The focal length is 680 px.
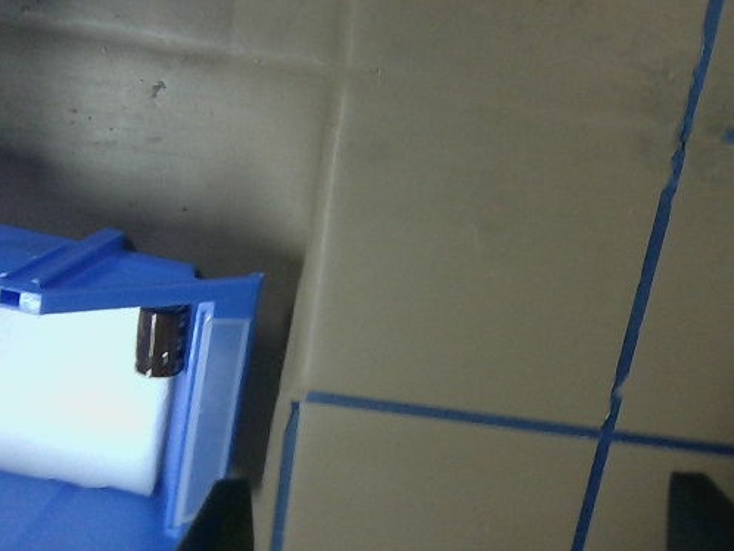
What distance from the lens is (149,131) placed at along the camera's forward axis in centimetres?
46.3

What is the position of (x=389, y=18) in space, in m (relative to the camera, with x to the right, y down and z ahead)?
(0.015, -0.165, 0.431)

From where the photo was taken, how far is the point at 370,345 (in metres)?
0.494

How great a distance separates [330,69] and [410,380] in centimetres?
22.6

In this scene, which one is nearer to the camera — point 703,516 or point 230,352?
point 703,516

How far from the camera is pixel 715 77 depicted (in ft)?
1.401

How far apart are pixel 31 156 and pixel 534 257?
35.0 cm

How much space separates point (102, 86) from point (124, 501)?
290mm

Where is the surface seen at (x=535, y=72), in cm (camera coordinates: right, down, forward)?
(11.0, -13.2, 43.2)

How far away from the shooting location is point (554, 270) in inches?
18.48

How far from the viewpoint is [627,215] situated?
45.5 centimetres

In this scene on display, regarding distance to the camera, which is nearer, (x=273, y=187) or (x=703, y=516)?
(x=703, y=516)

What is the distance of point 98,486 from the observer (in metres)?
0.515

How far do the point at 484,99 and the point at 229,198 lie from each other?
7.26 inches

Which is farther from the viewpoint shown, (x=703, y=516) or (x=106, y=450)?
(x=106, y=450)

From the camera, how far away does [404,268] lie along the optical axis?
1.562 ft

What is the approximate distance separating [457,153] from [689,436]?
0.276m

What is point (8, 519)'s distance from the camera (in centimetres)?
47.3

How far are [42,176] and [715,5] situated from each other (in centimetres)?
46.0

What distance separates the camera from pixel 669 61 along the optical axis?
425 mm

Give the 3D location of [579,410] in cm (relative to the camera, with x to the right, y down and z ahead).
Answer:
(15.7, 9.9, 49.9)
